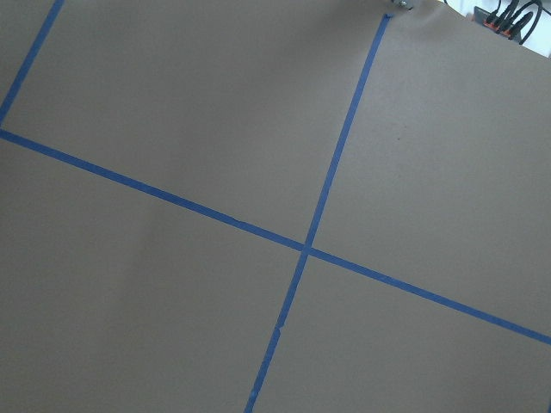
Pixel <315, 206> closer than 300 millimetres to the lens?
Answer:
no
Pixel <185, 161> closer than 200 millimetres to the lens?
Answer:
no
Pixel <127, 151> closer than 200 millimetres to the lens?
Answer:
no
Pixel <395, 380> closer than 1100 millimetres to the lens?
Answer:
yes
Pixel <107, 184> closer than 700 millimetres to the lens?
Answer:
yes
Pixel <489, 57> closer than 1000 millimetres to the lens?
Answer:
yes
